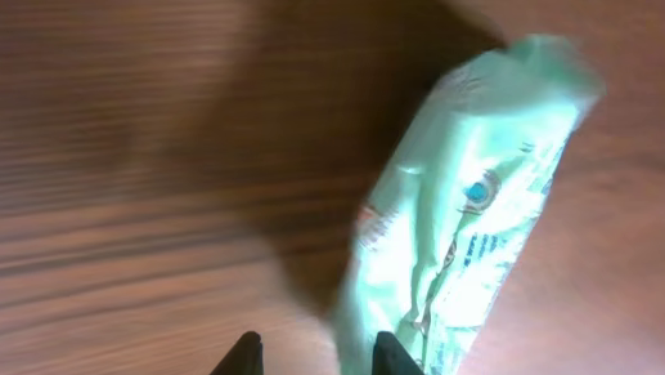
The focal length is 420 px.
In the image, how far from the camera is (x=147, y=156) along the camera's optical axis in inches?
4.60

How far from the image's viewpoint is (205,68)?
115mm

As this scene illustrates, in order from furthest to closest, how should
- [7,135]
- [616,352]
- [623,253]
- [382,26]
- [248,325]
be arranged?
1. [616,352]
2. [623,253]
3. [248,325]
4. [382,26]
5. [7,135]

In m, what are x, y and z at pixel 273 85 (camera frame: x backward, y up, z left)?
(-0.124, 0.030, 0.018)

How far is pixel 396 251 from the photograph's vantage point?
120 millimetres

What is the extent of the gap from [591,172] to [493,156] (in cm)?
10.0

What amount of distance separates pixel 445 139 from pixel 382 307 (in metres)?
0.051

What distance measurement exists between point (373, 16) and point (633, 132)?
137 millimetres

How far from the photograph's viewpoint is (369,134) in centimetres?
14.1

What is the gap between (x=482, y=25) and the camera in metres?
0.142

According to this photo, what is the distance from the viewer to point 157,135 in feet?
0.381

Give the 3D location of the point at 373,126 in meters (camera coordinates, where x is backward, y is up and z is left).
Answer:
(-0.141, 0.020, -0.013)

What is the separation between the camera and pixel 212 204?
12.9cm

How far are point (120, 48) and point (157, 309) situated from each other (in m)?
0.082

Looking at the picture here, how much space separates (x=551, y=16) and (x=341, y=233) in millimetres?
106

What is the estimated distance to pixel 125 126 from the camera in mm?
112

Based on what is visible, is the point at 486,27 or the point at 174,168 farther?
the point at 486,27

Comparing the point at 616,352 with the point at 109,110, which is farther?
the point at 616,352

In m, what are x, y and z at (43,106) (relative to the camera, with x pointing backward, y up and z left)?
(-0.103, 0.021, 0.074)

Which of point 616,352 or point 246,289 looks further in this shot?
point 616,352

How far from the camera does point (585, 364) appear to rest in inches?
9.73

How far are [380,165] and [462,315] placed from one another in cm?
5.5

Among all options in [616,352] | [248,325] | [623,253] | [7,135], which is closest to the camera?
[7,135]
